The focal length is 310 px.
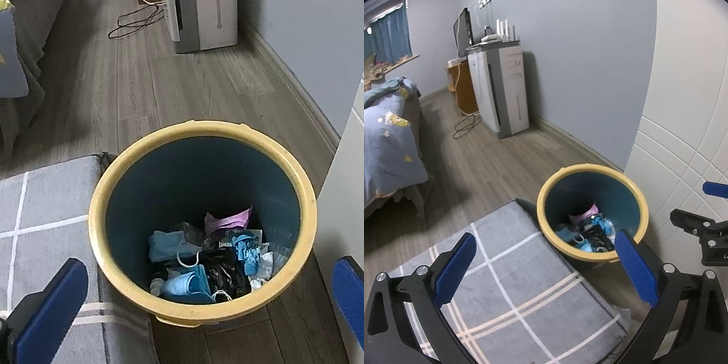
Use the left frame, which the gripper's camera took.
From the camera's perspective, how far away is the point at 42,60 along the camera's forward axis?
3.868 ft

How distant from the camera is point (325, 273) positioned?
48.1 cm

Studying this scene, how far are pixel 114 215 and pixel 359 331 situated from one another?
331 millimetres

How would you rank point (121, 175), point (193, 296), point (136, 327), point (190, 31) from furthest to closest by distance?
point (190, 31) > point (193, 296) > point (121, 175) > point (136, 327)

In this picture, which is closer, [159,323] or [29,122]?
[159,323]

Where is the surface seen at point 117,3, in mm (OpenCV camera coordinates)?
(-394, -1021, 1511)

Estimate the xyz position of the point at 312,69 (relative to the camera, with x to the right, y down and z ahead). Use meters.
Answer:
(0.313, -0.276, 0.655)

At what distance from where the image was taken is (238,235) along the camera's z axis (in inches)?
18.27

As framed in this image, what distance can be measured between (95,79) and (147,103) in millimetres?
274

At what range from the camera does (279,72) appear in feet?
2.745

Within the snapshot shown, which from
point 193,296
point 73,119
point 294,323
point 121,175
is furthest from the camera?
point 73,119

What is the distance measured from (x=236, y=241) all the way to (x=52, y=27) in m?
1.591

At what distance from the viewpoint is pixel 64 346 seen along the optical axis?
284mm

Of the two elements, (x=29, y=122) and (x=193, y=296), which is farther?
(x=29, y=122)

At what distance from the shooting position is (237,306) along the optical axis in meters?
0.261

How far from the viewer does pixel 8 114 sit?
788 mm

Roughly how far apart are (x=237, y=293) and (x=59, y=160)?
595mm

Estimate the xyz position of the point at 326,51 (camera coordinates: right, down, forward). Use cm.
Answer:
(31.0, -28.7, 56.6)

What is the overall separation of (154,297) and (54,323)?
20.7 cm

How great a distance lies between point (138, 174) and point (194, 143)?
88 mm

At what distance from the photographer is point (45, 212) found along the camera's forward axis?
39.7cm

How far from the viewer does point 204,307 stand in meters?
0.266

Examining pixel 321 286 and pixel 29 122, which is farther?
pixel 29 122
